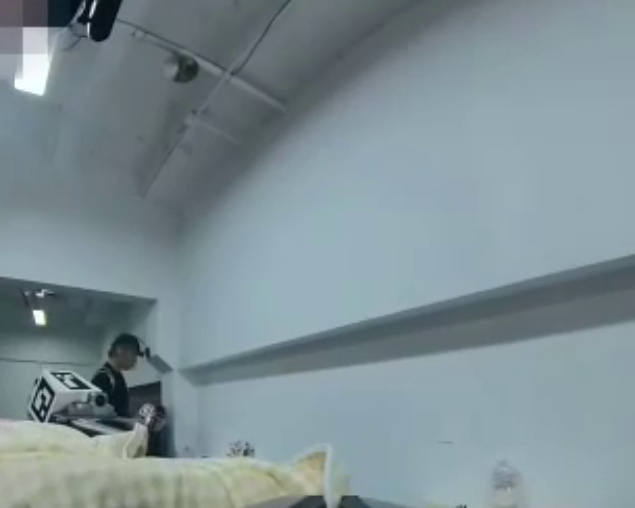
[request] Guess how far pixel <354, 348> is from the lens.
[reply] About 54.0 in from the camera.
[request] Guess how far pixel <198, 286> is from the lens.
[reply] About 100.0 in from the camera.
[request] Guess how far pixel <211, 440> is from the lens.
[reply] About 86.5 in from the camera.
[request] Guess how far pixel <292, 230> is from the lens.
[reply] About 68.5 in from the camera.
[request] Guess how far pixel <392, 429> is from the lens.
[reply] About 43.7 in from the camera.
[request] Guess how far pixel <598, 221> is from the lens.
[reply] About 28.3 in from the camera.
